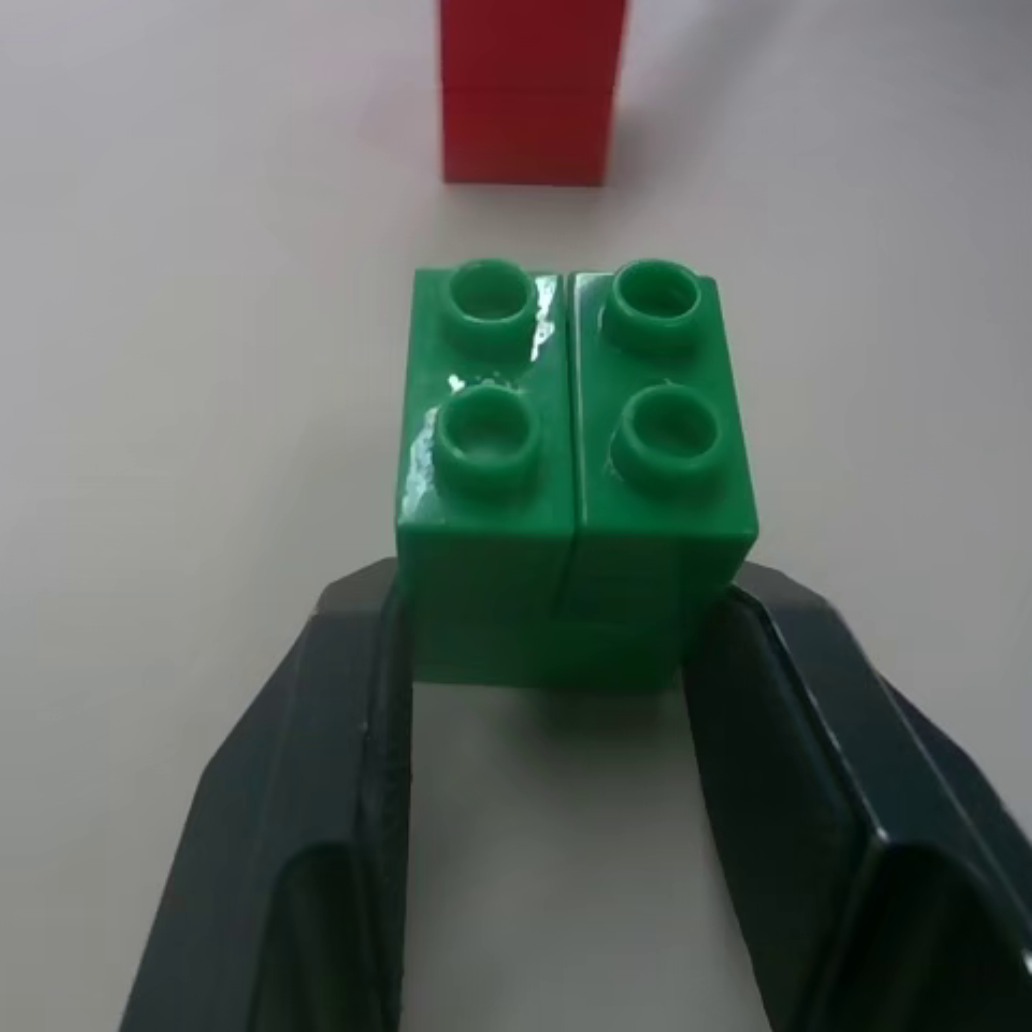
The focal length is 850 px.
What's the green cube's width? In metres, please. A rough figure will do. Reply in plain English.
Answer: I'd say 0.03 meters.
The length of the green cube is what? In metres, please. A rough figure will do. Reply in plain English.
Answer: About 0.05 meters, I think.
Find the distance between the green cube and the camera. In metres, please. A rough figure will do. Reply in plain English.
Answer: 0.08 meters.
